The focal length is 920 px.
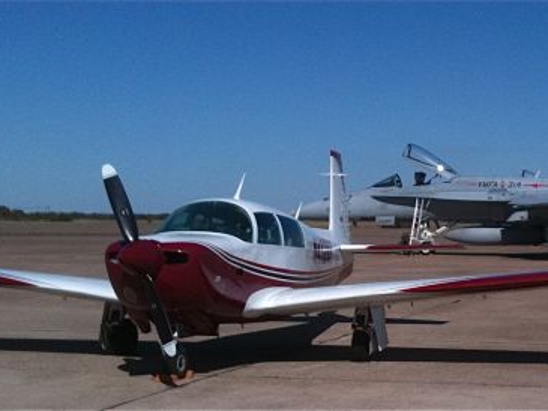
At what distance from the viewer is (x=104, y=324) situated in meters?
9.78

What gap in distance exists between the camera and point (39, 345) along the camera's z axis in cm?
1053

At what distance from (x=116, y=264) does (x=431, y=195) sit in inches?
1046

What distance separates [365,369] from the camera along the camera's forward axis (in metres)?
8.81

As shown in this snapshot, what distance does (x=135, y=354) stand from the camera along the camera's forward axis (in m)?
9.83

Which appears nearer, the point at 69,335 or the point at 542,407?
the point at 542,407

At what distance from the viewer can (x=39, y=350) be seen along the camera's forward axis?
33.4 ft

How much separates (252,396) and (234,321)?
65.2 inches

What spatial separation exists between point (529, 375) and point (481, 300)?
7407 millimetres

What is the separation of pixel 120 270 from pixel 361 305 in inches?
92.6

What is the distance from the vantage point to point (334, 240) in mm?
11920

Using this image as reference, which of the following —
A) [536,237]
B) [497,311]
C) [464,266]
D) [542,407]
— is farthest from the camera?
[536,237]

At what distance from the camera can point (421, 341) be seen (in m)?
10.7

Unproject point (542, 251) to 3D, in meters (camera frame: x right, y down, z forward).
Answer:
(10.92, 1.87, 36.74)

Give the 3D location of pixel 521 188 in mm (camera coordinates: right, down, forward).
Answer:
(9028, -630, 32993)

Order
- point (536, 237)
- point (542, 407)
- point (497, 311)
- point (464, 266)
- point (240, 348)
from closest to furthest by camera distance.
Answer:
point (542, 407) → point (240, 348) → point (497, 311) → point (464, 266) → point (536, 237)

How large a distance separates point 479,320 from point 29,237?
39745 millimetres

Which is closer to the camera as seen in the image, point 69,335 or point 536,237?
point 69,335

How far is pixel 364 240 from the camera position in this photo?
144ft

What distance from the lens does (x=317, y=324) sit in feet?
40.6

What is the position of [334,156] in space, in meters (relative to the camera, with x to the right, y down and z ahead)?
(0.85, -0.69, 12.95)

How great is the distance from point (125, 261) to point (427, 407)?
9.01 ft

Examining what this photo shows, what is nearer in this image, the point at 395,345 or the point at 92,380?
the point at 92,380
